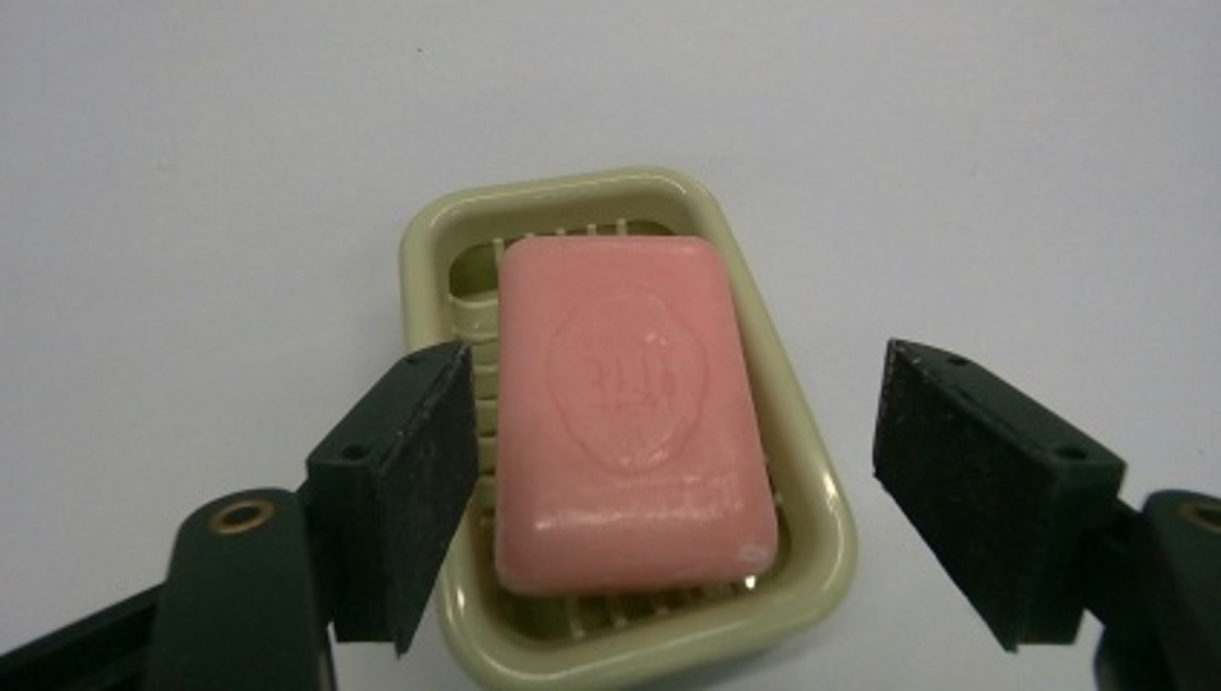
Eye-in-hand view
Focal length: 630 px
With respect to the soap dish seen at (x=603, y=640), does the pink soap bar appear down or up in the frame? Up
Would a finger opening of 7cm be too small for the pink soap bar? No
